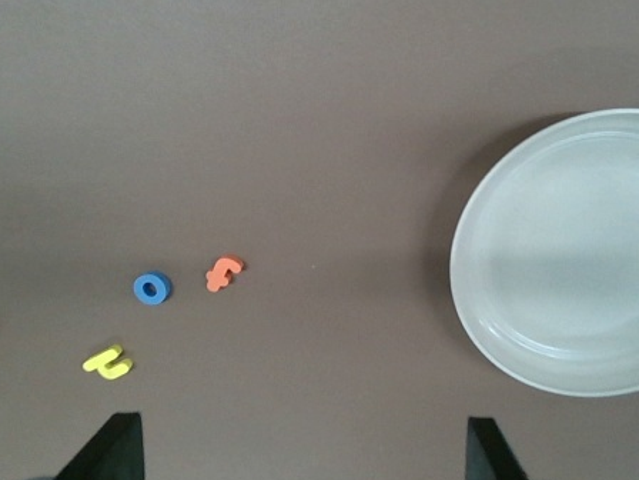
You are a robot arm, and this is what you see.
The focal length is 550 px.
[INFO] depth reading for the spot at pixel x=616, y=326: 37.9 centimeters.
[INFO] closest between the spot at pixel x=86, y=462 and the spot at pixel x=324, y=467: The spot at pixel x=86, y=462.
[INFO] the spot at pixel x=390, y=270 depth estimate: 39.3 centimeters.
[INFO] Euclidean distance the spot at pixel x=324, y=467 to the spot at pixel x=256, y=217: 22.1 centimeters.
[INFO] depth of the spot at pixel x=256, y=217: 39.3 centimeters.
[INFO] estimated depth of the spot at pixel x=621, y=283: 36.8 centimeters.
